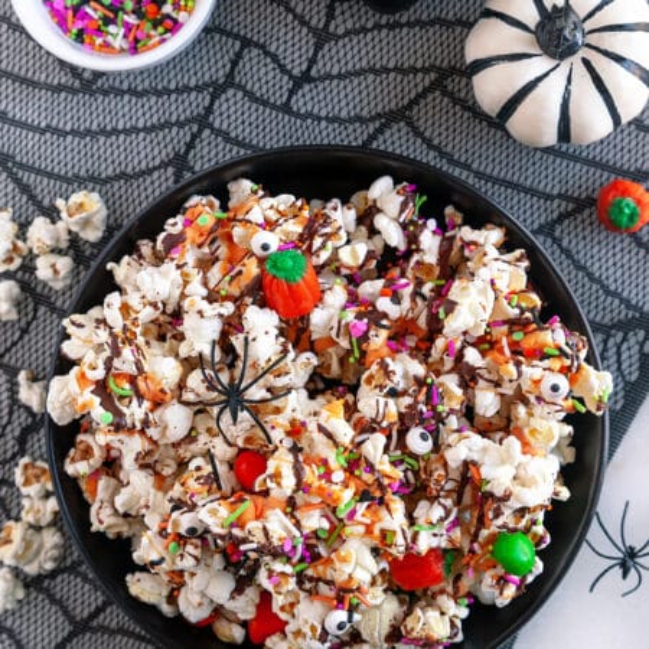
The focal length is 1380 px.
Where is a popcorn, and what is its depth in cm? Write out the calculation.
Location: (84, 215)
Opposite edges: (69, 198), (101, 235)
Apparent span = √((101 - 69)² + (235 - 198)²) = 49 px
Physical span ≈ 2.0 cm
Depth = focal length · physical span / apparent span = 1380 · 2.0 / 49 = 56.3 cm
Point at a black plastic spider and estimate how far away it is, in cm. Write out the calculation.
Location: (238, 391)
Opposite edges: (215, 341), (268, 443)
Apparent span = √((268 - 215)² + (443 - 341)²) = 115 px
Physical span ≈ 4.1 cm
Depth = focal length · physical span / apparent span = 1380 · 4.1 / 115 = 49.2 cm
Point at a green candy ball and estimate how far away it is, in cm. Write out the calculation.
Location: (514, 553)
Opposite edges: (499, 534), (530, 570)
Apparent span = √((530 - 499)² + (570 - 534)²) = 48 px
Physical span ≈ 1.7 cm
Depth = focal length · physical span / apparent span = 1380 · 1.7 / 48 = 48.9 cm
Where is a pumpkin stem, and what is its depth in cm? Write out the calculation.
Location: (287, 266)
Opposite edges: (266, 261), (306, 268)
Apparent span = √((306 - 266)² + (268 - 261)²) = 41 px
Physical span ≈ 1.4 cm
Depth = focal length · physical span / apparent span = 1380 · 1.4 / 41 = 47.1 cm
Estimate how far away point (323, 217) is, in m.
0.511
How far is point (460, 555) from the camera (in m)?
0.510
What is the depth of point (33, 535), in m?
0.557
